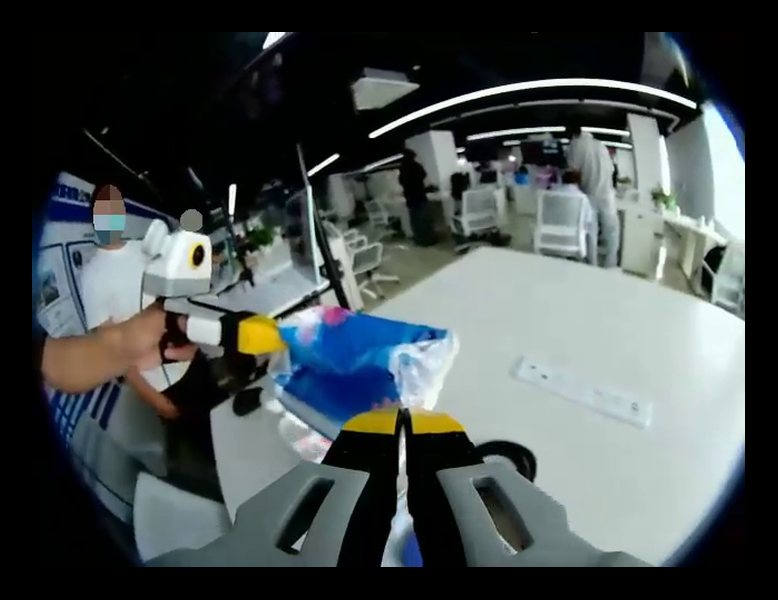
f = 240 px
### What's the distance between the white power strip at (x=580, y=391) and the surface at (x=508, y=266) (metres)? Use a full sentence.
The estimated distance from the surface at (x=508, y=266) to the white power strip at (x=580, y=391) is 0.56 metres.

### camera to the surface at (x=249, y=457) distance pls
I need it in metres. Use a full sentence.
In this image, the depth of the surface at (x=249, y=457) is roughly 0.31 metres.

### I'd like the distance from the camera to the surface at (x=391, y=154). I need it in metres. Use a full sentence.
From the viewpoint of this photo, the surface at (x=391, y=154) is 4.20 metres away.

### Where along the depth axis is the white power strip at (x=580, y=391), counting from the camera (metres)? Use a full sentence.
Along the camera's viewing axis, the white power strip at (x=580, y=391) is 0.30 metres out.

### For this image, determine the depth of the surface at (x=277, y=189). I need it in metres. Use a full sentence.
The surface at (x=277, y=189) has a depth from the camera of 3.57 metres.

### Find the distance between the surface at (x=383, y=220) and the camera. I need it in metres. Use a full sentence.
The camera is separated from the surface at (x=383, y=220) by 4.32 metres.

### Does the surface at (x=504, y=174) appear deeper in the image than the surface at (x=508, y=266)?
Yes.

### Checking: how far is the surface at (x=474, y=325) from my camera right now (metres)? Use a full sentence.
The surface at (x=474, y=325) has a depth from the camera of 0.54 metres.

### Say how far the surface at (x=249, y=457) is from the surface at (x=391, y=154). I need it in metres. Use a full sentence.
Measured in 3D, the distance from the surface at (x=249, y=457) to the surface at (x=391, y=154) is 5.18 metres.

